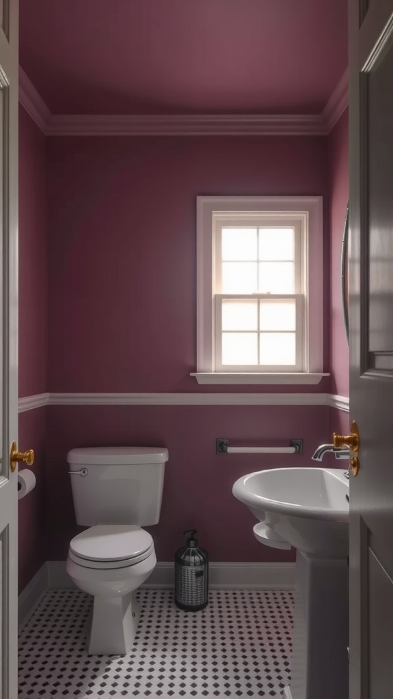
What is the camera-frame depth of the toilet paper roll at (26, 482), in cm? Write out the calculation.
Edges: (24, 468), (25, 496)
Physical span across the view ≈ 12.6 cm
Span in the image = √((25 - 24)² + (496 - 468)²) = 28 px
Focal length ≈ 500 px
Depth = focal length × physical span / span in the image = 500 × 12.6 / 28 = 225.0 cm
